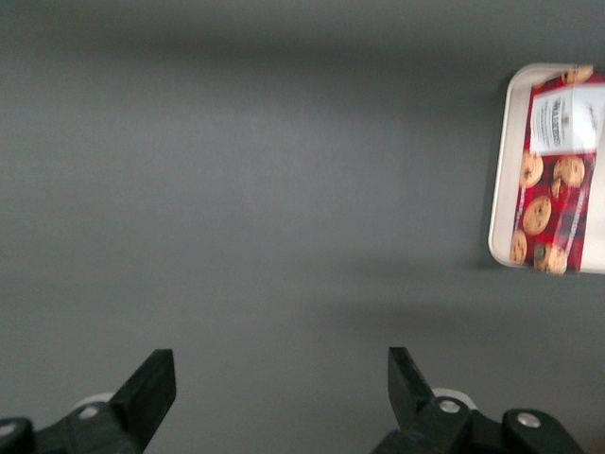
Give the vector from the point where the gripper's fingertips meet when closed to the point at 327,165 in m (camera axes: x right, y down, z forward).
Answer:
(0.044, -0.146, 0.356)

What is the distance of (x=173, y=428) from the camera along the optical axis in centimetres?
58.4

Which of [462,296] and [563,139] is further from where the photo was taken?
[462,296]

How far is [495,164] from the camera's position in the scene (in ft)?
1.649

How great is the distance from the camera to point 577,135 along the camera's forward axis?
1.385 feet

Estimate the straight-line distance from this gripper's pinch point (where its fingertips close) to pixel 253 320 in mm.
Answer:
402

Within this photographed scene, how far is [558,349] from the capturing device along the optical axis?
0.530 meters

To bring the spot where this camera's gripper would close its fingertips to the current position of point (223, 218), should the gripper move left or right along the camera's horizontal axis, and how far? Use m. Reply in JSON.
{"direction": "left", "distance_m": 0.106}

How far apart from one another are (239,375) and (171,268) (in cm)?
19.5

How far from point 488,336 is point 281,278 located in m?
0.315

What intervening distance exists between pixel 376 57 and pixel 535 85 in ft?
0.688

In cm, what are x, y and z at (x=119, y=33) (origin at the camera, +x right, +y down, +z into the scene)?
(-25.7, -27.4, 50.3)

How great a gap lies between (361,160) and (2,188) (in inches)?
20.84

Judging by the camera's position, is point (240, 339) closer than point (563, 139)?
No

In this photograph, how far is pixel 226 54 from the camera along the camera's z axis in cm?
50.8

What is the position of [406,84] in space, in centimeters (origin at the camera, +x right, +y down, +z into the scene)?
(13.8, -20.2, 50.1)

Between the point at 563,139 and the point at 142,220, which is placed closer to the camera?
the point at 563,139

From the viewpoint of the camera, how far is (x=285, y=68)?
0.502m

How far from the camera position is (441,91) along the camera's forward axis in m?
0.498

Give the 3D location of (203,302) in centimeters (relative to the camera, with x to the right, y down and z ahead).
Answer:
(-15.3, 10.6, 55.2)

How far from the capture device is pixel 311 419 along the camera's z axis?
570mm

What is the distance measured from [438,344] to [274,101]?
0.424 meters

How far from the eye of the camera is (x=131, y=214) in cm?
53.9

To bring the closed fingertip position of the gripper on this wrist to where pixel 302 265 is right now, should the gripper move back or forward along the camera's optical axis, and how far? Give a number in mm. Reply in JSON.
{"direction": "forward", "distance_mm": 374}

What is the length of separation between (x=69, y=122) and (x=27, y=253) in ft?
0.688
